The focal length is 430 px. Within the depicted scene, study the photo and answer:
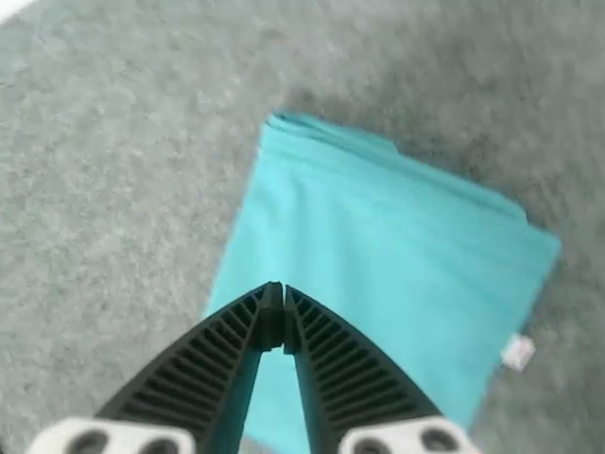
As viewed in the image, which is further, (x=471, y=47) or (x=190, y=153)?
(x=190, y=153)

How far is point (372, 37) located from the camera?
0.217 meters

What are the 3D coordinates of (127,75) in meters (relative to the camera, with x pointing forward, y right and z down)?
(0.248, -0.107, -0.088)

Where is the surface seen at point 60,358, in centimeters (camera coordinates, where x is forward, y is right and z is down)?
(26.3, -15.4, 8.1)

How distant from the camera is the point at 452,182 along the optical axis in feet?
0.688

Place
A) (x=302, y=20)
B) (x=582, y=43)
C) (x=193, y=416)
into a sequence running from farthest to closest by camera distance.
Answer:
(x=302, y=20) → (x=582, y=43) → (x=193, y=416)

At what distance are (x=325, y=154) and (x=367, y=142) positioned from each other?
22 millimetres

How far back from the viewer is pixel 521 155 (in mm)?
203

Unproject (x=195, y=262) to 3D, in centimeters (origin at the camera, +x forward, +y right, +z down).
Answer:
(24.1, -6.6, 2.0)

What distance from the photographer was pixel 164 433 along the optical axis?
0.073 metres

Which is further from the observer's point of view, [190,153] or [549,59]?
[190,153]

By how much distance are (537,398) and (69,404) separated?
0.871ft

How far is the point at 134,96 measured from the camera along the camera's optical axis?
0.247 metres

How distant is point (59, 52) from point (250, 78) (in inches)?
4.92

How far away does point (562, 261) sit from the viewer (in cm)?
20.0

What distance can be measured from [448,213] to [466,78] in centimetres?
6.5

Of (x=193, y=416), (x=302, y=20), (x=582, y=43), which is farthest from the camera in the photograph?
(x=302, y=20)

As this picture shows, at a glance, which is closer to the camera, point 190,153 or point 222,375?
point 222,375

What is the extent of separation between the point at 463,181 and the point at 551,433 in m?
0.128

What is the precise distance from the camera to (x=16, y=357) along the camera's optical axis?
0.271 metres

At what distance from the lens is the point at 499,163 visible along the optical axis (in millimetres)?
205

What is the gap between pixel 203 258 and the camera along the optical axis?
0.788 feet

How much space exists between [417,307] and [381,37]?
0.138 m
